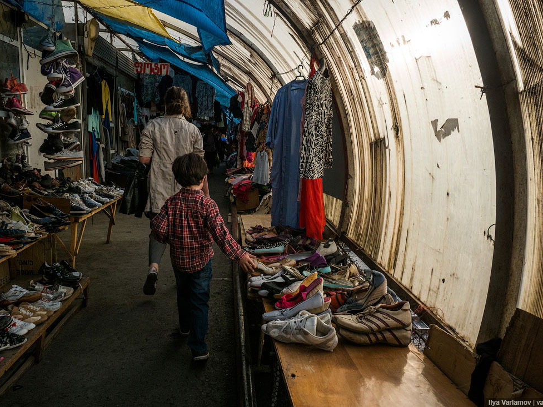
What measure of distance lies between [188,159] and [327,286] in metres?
1.57

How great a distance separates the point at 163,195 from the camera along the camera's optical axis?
417 cm

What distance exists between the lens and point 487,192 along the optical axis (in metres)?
2.26

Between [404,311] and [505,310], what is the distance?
0.52 meters

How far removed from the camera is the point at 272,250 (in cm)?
430

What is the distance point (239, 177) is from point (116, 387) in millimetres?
7204

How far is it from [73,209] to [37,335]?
2.40m

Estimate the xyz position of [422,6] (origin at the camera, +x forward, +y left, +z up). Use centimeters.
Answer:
(257, -101, 132)

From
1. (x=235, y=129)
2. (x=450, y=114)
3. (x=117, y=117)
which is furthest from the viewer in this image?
(x=235, y=129)

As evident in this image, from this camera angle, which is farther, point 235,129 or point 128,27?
point 235,129

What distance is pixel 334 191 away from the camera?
220 inches

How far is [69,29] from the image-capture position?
8008mm

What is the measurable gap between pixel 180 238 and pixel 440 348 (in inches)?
75.0

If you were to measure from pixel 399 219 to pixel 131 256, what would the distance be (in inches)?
167

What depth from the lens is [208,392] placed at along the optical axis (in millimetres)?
2864

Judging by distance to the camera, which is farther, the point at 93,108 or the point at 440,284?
the point at 93,108

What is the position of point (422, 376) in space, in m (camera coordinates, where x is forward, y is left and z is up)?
(2.02, -0.79, -0.91)

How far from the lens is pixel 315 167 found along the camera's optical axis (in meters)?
4.14

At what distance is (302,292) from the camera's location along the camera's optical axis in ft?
9.18

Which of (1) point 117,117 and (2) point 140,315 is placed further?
(1) point 117,117

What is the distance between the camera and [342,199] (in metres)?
5.27

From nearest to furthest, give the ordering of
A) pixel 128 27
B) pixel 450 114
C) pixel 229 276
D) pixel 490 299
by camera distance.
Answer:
pixel 490 299
pixel 450 114
pixel 229 276
pixel 128 27

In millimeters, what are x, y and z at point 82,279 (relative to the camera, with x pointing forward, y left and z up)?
(4068, 2019, -813)
